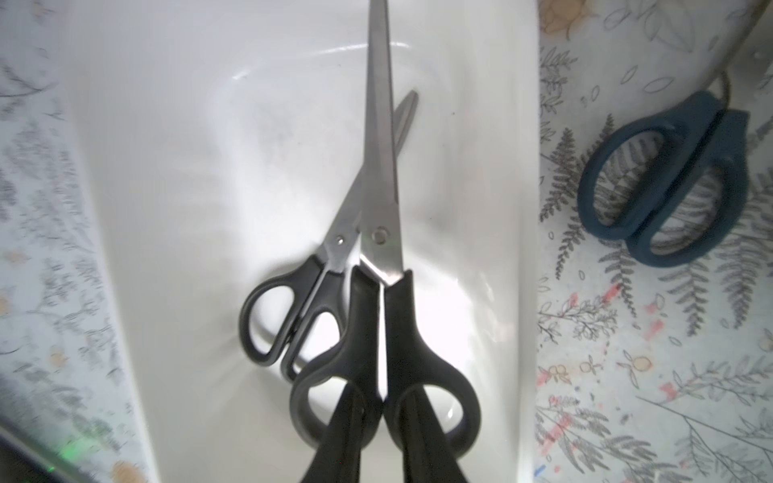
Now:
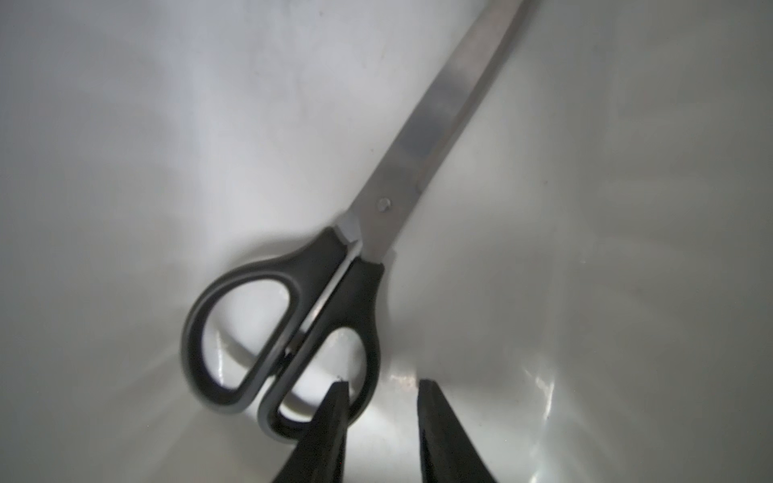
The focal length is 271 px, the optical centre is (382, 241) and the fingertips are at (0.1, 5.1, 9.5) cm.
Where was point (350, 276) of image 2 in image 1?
[325, 281]
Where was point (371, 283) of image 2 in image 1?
[338, 284]
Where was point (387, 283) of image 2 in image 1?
[345, 284]
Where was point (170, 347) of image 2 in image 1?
[230, 332]
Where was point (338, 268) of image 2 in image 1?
[319, 277]
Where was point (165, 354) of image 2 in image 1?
[226, 337]
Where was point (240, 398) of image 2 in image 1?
[270, 357]
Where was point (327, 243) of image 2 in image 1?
[312, 263]
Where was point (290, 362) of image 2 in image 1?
[295, 334]
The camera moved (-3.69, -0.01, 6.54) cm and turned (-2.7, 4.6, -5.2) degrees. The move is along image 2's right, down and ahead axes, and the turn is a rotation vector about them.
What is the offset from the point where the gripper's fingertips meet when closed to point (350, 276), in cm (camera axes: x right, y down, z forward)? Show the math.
In image 1: (325, 281)
Lens distortion: small
With the camera's turn undone = (325, 281) rotated by (2.7, -4.6, 5.2) degrees = (299, 262)
Shift in x = 299 - 350 = -51 px
Pixels from centre = 299 - 382 = -83 px
Depth = (focal length * move right - pixels from centre * move ahead) / shift = (271 * (-3.69) - (-83) * 6.54) / (-51) = (-999.99 - (-542.82)) / (-51) = -457.17 / (-51) = 9.0 cm
Right of the camera = (x - centre x) * depth / focal length = (350 - 382) * 9.0 / 271 = -1.1 cm
Down from the camera = (y - centre y) * depth / focal length = (276 - 241) * 9.0 / 271 = 1.2 cm
From the fingertips = (right, down, depth) - fingertips = (-1.1, 1.2, 9.0) - (0.1, 5.1, 9.5) = (-1.2, -3.9, -0.5) cm
Between the fingers? no
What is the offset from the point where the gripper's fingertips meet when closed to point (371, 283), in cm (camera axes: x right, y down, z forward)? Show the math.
In image 1: (338, 284)
Lens distortion: small
With the camera's turn undone = (338, 284) rotated by (2.7, -4.6, 5.2) degrees = (312, 266)
Shift in x = 312 - 371 = -59 px
Pixels from centre = 312 - 382 = -70 px
Depth = (focal length * move right - pixels from centre * move ahead) / shift = (271 * (-3.69) - (-70) * 6.54) / (-59) = (-999.99 - (-457.8)) / (-59) = -542.19 / (-59) = 9.2 cm
Right of the camera = (x - centre x) * depth / focal length = (371 - 382) * 9.2 / 271 = -0.4 cm
Down from the camera = (y - centre y) * depth / focal length = (283 - 241) * 9.2 / 271 = 1.4 cm
From the fingertips = (right, down, depth) - fingertips = (-0.4, 1.4, 9.2) - (0.1, 5.1, 9.5) = (-0.5, -3.7, -0.3) cm
Between the fingers? no
